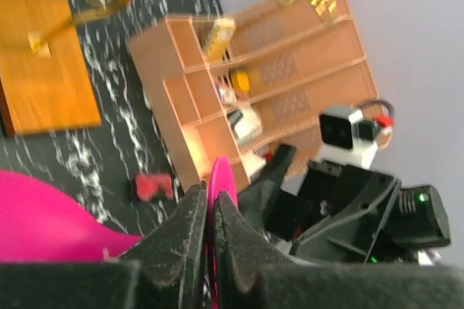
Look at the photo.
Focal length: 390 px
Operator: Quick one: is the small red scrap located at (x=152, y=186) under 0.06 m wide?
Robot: Yes
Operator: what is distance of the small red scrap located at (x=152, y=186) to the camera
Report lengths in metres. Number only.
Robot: 0.55
